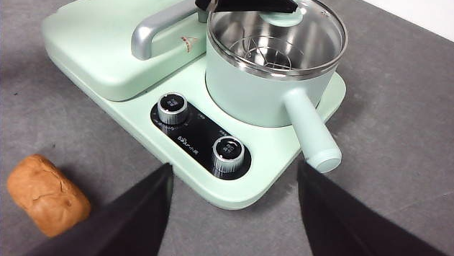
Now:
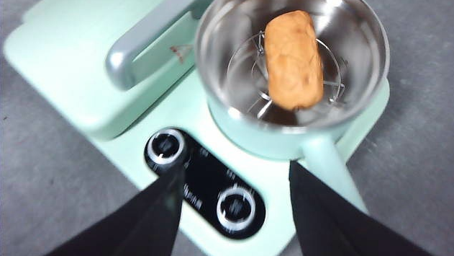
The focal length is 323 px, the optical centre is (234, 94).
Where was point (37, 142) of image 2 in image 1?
[43, 114]
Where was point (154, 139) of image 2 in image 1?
[163, 97]
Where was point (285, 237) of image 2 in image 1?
[268, 179]
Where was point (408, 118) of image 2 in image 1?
[361, 120]
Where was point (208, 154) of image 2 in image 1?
[205, 117]
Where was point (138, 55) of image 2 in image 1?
[156, 38]
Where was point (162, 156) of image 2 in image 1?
[168, 110]
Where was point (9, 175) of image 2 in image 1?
[13, 138]
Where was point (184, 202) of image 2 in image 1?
[184, 149]
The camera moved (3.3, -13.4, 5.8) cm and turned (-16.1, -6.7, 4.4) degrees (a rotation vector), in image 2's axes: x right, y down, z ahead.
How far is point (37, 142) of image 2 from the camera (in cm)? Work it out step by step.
Match in image 1: (43, 114)
Lens distortion: small
With the camera's turn undone = (43, 114) rotated by (16.1, 6.7, -4.4) degrees = (87, 36)
Shift in y = 36 - 142 = -106 px
Pixels from centre = 36 - 94 = -58 px
Depth = (focal length * move down - pixels from centre * move ahead) / shift = (323 * (-13.4) - (-58) * 5.8) / (-106) = (-4328.2 - (-336.4)) / (-106) = -3991.8 / (-106) = 37.7 cm
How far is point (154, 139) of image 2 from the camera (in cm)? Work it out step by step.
Match in image 1: (163, 97)
Lens distortion: small
With the camera's turn undone = (163, 97) rotated by (16.1, 6.7, -4.4) degrees = (197, 9)
Shift in y = 9 - 139 = -130 px
Pixels from centre = 9 - 94 = -85 px
Depth = (focal length * move down - pixels from centre * move ahead) / shift = (323 * (-13.4) - (-85) * 5.8) / (-130) = (-4328.2 - (-493)) / (-130) = -3835.2 / (-130) = 29.5 cm
